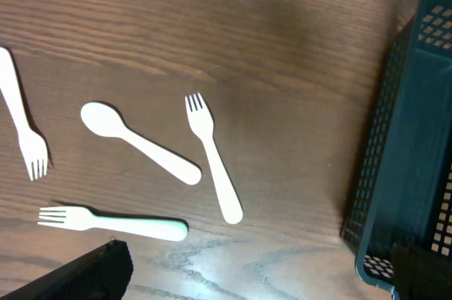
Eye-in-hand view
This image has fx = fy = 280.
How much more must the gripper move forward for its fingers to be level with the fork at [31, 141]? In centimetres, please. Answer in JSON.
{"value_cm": 22.3}
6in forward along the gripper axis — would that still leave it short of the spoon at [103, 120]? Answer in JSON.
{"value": true}
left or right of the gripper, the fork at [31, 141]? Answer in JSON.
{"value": "left"}
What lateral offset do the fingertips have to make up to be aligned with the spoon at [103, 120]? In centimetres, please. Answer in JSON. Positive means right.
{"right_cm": -18.1}
